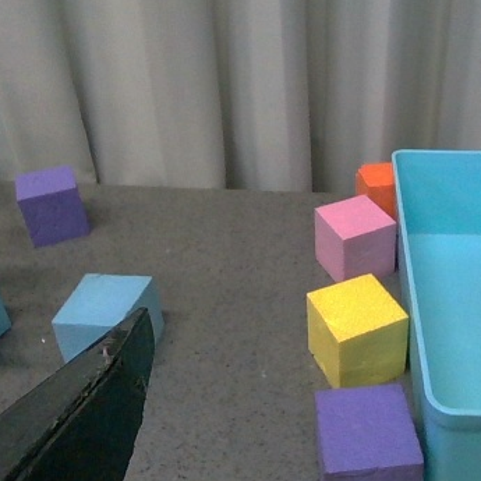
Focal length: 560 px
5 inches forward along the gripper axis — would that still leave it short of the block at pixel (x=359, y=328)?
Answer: Yes
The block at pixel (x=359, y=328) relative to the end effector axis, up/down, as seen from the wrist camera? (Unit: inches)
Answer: Down by 8.4 inches
